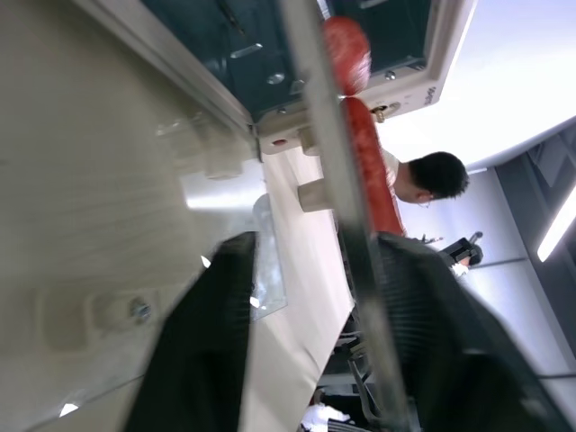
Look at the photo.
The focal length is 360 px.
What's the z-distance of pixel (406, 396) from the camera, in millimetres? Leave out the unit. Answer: 70
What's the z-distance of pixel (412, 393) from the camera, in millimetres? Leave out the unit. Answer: 69
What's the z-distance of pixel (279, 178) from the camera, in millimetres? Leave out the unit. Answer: 326
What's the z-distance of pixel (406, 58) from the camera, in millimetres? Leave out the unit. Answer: 274
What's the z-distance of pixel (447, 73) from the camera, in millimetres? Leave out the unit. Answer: 264
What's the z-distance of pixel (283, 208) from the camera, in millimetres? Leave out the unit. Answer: 322
